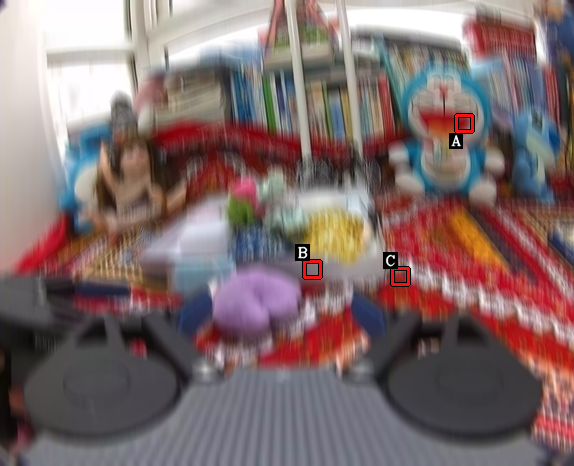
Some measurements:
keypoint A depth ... 33.8 cm
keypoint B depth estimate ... 26.1 cm
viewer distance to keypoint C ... 25.4 cm
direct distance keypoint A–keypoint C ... 29.3 cm
